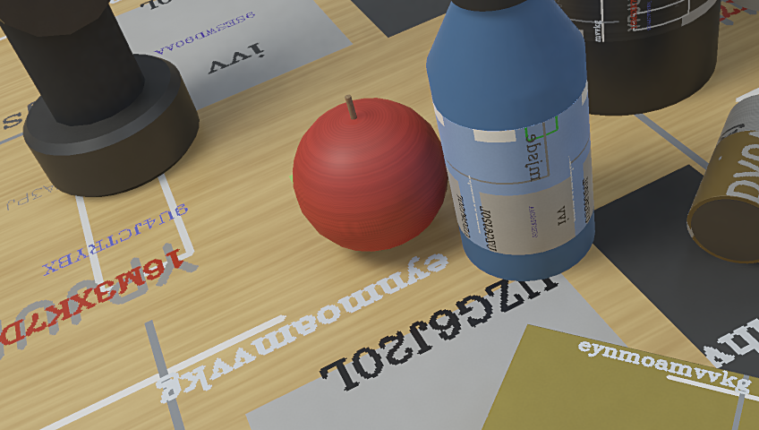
The photo places pixel [645, 91] at a depth of 37.1 cm.
Looking through the camera, pixel [692, 353] is about 28.2 cm away.
From the viewpoint of this photo, pixel [204, 361] is 32.6 cm away.
The z-distance from the camera to pixel [527, 4] is 25.8 cm.
From the camera's viewpoint, the farther of pixel [38, 100] and pixel [664, 332] is pixel [38, 100].
The camera sees pixel [178, 144] at a depth of 42.2 cm.
